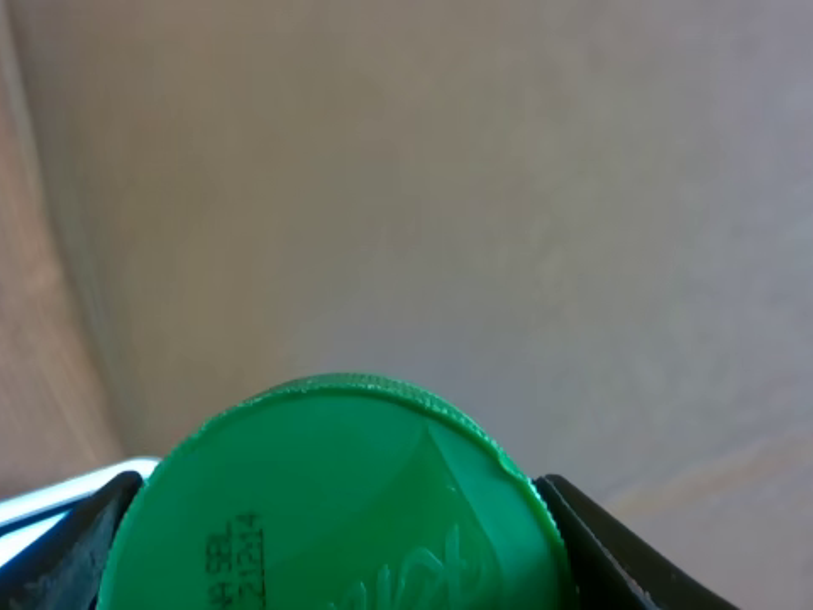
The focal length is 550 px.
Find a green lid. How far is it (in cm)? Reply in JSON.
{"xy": [339, 500], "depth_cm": 7.3}
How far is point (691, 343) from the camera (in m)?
0.204
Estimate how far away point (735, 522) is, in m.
0.196
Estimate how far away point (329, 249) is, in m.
0.293
